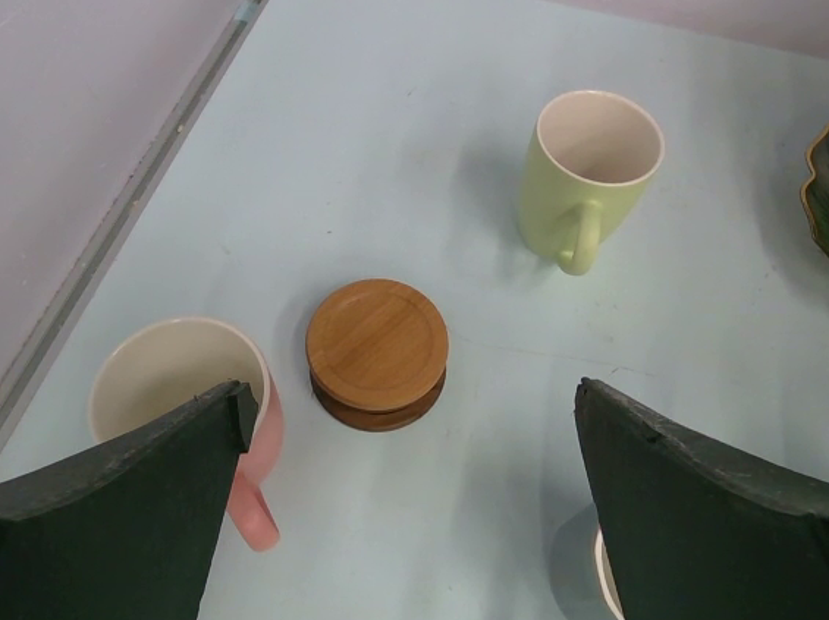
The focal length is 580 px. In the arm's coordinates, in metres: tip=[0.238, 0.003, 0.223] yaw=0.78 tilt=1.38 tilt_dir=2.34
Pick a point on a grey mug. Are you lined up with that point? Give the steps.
Grey mug: at (575, 589)
Going straight down, the gripper lands at: (398, 534)
Gap right in the image ≈ 0.086 m
Gap up in the image ≈ -0.036 m
Image right, in the arm's axes = (cos(yaw), sin(yaw)) = (cos(0.78), sin(0.78)) = (0.711, 0.703)
Image up, in the arm's axes = (-sin(yaw), cos(yaw)) = (-0.703, 0.711)
Move = gap right · image right + gap up · image up = 0.086 · (0.711, 0.703) + (-0.036) · (-0.703, 0.711) = (0.086, 0.035) m
New position = tip + move = (0.238, 0.003) + (0.086, 0.035) = (0.324, 0.038) m
Length of the move = √(0.086² + 0.035²) = 0.093 m
Lined up (within 0.02 m)? 0.093 ≥ 0.02, so no
